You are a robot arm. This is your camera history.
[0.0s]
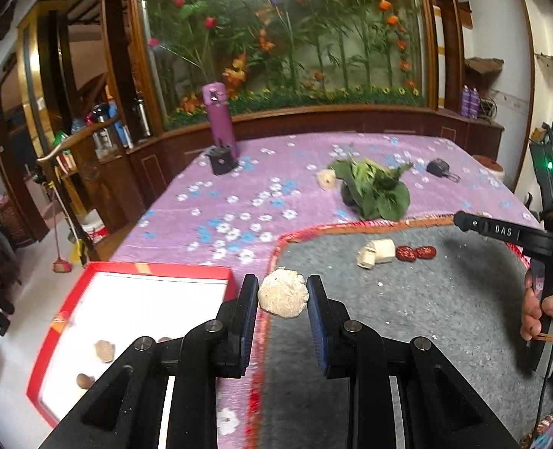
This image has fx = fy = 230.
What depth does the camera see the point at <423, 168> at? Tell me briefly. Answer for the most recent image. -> Around 476 millimeters.
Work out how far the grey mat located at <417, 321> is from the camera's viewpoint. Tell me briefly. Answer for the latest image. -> About 200 millimeters.
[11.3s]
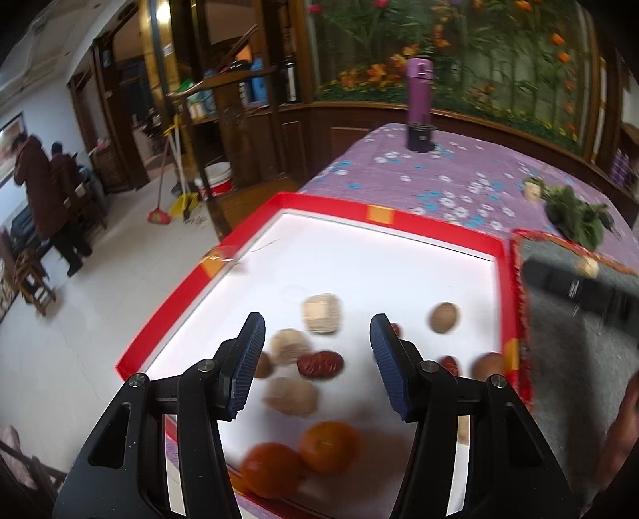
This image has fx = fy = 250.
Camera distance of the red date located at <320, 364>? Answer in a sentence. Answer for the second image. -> I'd estimate 146 millimeters.
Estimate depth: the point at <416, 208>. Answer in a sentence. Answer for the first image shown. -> It's 349 millimeters away.
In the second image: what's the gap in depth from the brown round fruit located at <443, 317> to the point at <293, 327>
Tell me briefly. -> Around 29 millimeters deeper.
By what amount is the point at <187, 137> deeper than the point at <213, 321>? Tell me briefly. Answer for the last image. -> Around 1426 millimeters deeper.
